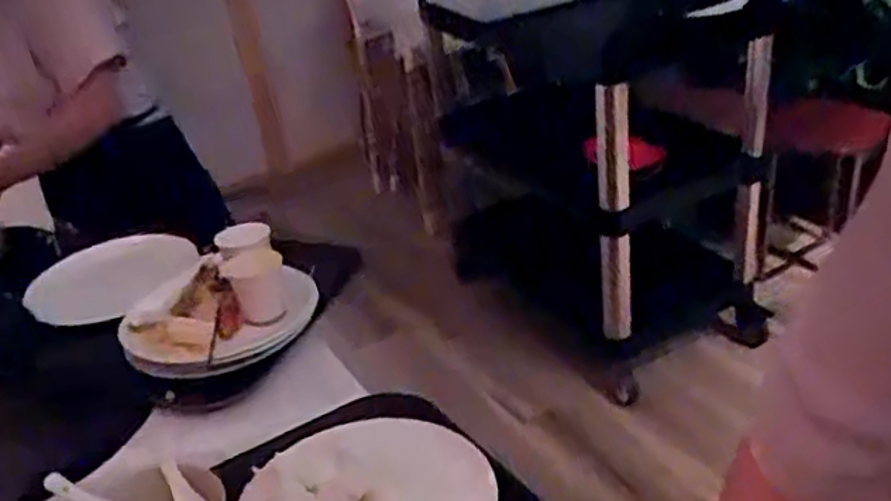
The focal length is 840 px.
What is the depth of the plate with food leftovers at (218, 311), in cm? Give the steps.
Edges: (139, 372), (279, 252)
Real size ~ 23.2 cm
Apparent size = sqrt((279 - 139)**2 + (372 - 252)**2) = 184 px
Depth = focal length * real size / apparent size = 840 * 23.2 / 184 = 105.9 cm
